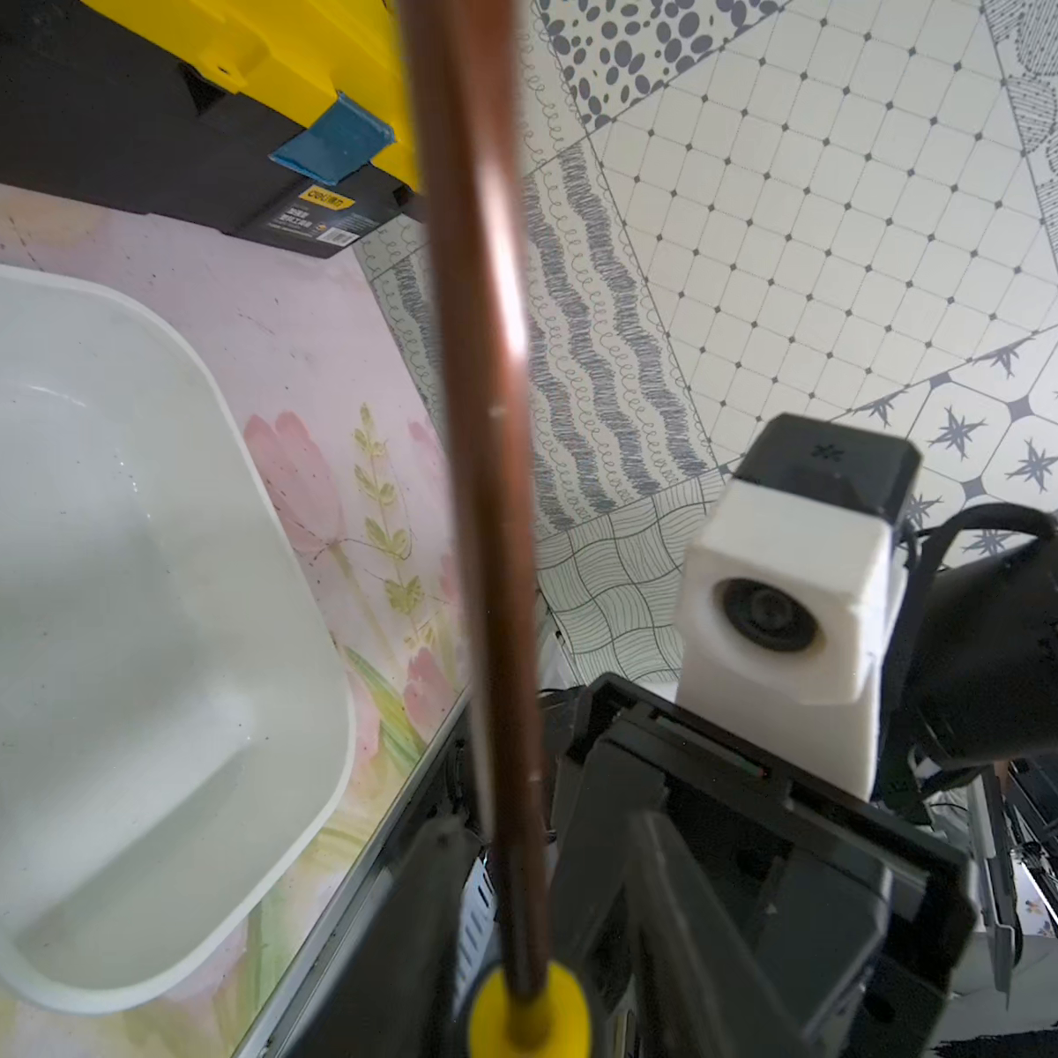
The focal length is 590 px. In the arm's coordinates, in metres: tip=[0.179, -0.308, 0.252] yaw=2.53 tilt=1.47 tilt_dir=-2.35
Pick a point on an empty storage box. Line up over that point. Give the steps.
Empty storage box: at (29, 548)
Where the gripper would land: left of the picture
Error right in the picture: about -0.057 m (measured in the arm's xy plane; from this camera angle, the point appears right of the landing spot)
Error up in the picture: about 0.152 m
Picture right, in the arm's axes = (cos(yaw), sin(yaw)) = (cos(2.53), sin(2.53)) = (-0.819, 0.574)
Picture up, in the arm's axes = (-sin(yaw), cos(yaw)) = (-0.574, -0.819)
Move = error right * picture right + error up * picture up = -0.057 * (-0.819, 0.574) + 0.152 * (-0.574, -0.819) = (-0.041, -0.157) m
Target = tip + move = (0.179, -0.308) + (-0.041, -0.157) = (0.138, -0.465) m
Distance to move = sqrt((-0.041)^2 + (-0.157)^2) = 0.162 m
Lined up before the move (within 0.02 m)? 0.162 >= 0.02, so no
